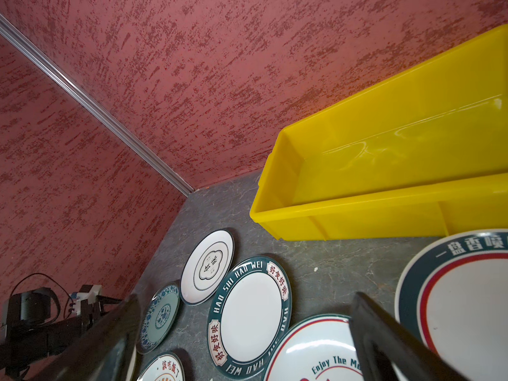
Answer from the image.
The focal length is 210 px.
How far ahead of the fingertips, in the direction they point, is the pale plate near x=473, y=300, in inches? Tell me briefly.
Around 3.2 inches to go.
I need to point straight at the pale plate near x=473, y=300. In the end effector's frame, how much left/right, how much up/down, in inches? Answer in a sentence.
Move the gripper 9.0 inches to the right and 4.0 inches down.
